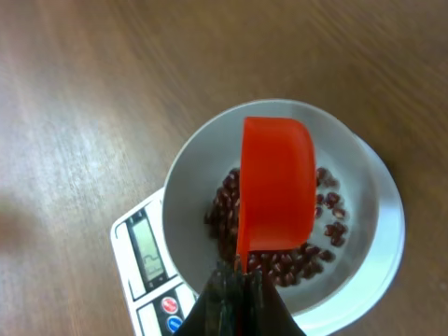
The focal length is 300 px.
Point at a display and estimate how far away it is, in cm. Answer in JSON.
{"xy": [145, 238], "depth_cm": 25.5}
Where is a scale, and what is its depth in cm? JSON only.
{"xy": [159, 295], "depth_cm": 23.4}
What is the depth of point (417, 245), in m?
0.207
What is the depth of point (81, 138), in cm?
34.5
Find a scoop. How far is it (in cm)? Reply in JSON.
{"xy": [277, 177], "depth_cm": 10.7}
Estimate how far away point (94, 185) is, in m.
0.316
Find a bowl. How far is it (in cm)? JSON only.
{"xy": [208, 157], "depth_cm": 20.0}
